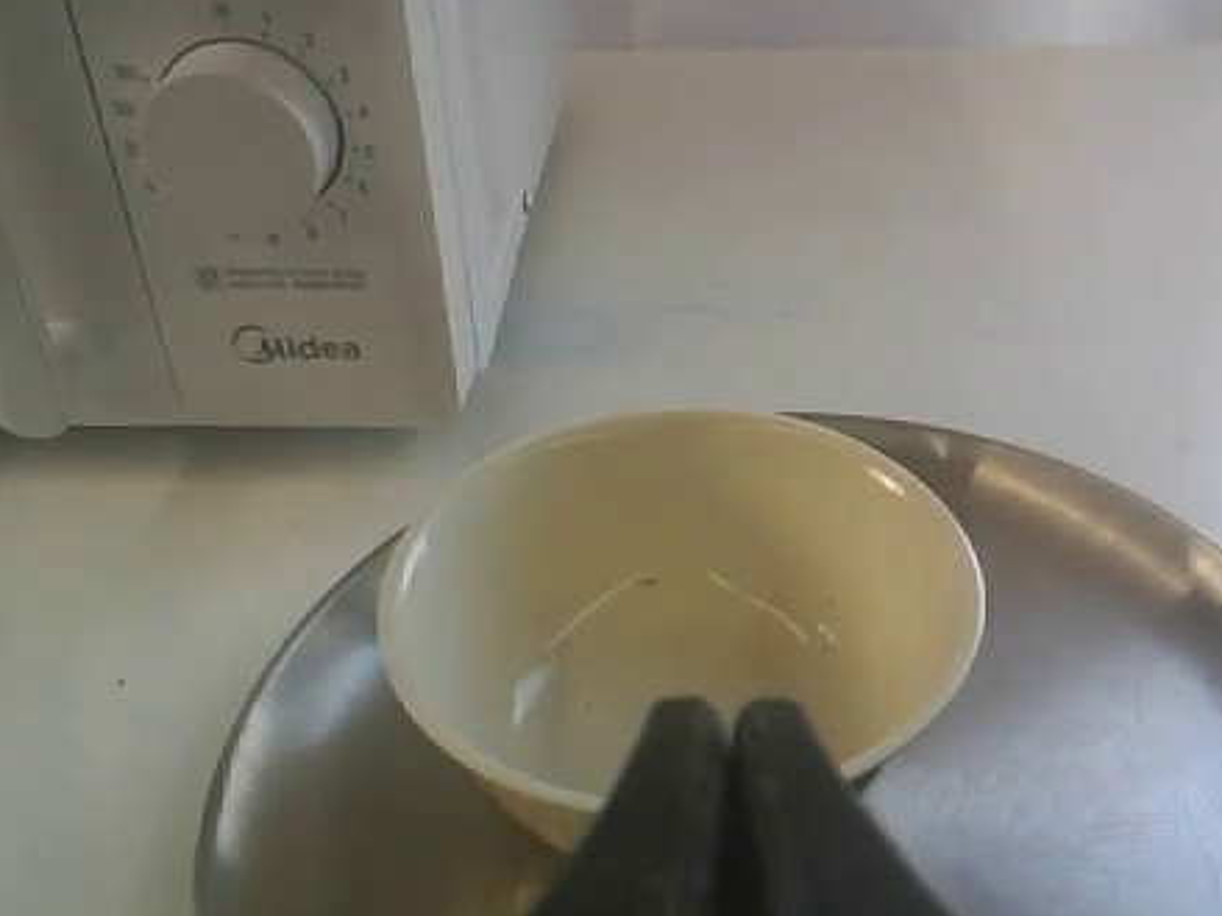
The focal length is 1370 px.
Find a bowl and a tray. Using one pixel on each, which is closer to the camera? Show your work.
Bowl: pixel (677, 599), depth ≈ 34.7 cm
Tray: pixel (1153, 833), depth ≈ 29.8 cm
Compare the depths: 29.8 < 34.7
Answer: tray
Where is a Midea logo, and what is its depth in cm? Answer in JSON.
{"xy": [293, 346], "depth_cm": 39.4}
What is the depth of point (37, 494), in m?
0.403
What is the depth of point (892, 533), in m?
0.320
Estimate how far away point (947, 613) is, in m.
0.294
